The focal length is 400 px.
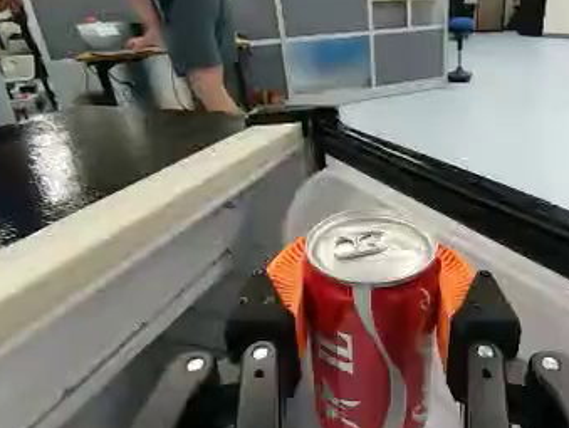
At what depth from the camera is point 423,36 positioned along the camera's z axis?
3888 millimetres

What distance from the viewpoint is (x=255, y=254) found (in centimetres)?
54.6

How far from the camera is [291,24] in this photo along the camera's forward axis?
353.0 cm

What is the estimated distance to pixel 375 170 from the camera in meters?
0.362

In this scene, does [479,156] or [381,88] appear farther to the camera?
[381,88]

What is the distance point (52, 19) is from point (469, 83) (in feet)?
12.788

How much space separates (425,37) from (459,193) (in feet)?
14.041

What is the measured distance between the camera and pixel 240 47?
3026 mm

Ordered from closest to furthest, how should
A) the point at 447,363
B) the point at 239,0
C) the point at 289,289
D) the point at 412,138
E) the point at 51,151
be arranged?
the point at 447,363 < the point at 289,289 < the point at 51,151 < the point at 412,138 < the point at 239,0

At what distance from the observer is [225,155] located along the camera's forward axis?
1.229 feet

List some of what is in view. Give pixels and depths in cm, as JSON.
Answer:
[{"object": "red can", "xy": [373, 354], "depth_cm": 16.4}]

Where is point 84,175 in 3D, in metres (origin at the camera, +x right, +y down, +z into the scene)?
(-0.165, -0.034, 0.387)

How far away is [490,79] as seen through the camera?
4.320 meters

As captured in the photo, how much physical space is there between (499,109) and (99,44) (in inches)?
122.90

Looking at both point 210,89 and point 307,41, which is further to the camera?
point 307,41

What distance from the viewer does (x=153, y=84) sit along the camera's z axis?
11.637 ft

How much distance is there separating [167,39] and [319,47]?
1901mm

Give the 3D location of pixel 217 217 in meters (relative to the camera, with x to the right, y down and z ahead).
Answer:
(-0.070, 0.003, 0.473)
